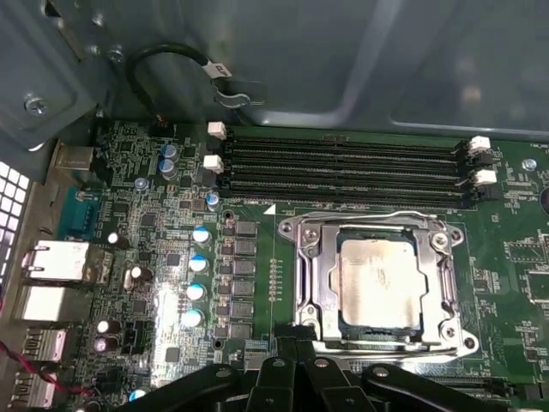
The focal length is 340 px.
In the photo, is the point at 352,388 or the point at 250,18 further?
the point at 250,18

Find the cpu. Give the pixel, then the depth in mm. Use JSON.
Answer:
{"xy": [379, 284], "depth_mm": 173}

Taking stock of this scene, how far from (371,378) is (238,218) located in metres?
0.11

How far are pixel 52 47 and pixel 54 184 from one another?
0.230 ft

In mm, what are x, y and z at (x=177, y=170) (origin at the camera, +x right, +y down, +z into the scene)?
(-55, -23, 196)

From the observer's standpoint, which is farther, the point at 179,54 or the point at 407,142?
the point at 407,142

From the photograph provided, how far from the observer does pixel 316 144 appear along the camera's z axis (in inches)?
7.94

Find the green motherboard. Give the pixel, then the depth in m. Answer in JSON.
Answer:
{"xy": [155, 215], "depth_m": 0.187}

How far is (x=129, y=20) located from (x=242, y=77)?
56 mm

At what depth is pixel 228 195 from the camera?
0.19 meters

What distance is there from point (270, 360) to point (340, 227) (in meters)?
0.09

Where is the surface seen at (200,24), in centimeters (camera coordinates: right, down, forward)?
(-3.1, -7.9, 14.4)

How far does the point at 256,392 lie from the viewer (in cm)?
9.4

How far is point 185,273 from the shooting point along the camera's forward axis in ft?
0.58

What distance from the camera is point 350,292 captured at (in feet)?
0.56

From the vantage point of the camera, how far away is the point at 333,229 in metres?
0.18

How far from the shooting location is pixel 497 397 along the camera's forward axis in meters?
0.16

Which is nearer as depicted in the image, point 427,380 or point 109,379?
point 427,380

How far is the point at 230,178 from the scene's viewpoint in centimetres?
19.0
